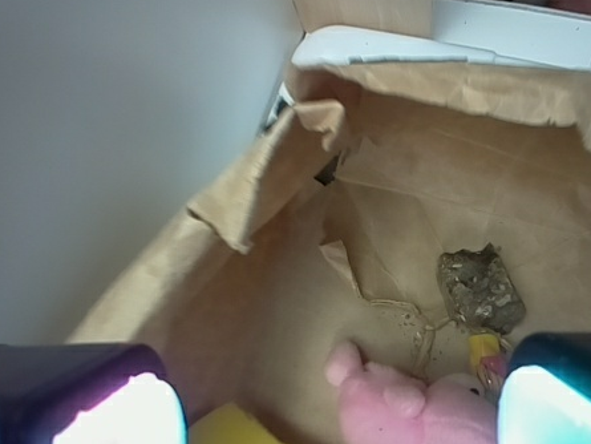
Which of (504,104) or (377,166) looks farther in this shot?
(377,166)

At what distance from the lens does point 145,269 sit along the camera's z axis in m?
0.109

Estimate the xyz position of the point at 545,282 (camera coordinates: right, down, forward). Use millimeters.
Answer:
(113, 28, 190)

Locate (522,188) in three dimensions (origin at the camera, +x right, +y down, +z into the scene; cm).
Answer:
(10.6, -1.6, 19.7)

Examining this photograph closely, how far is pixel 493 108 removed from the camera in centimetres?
9.4

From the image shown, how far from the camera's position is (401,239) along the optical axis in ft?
0.706

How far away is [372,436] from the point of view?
15.8cm

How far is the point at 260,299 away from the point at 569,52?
21.1 centimetres

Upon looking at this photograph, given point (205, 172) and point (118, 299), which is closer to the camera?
point (118, 299)

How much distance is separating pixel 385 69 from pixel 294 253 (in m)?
0.142

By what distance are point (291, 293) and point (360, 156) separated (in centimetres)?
7.7

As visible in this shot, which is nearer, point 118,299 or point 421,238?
point 118,299

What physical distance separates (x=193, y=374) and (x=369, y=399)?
0.273 ft

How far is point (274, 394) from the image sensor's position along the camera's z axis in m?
0.213

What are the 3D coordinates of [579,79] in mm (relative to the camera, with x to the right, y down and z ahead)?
(68, -34, 98)

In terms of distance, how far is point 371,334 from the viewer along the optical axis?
208 millimetres

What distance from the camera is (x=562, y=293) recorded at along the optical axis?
18.6 cm

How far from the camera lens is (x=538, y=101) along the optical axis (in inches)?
3.67

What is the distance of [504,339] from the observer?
0.613 feet

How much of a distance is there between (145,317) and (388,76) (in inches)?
3.20

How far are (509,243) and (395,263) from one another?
0.055m
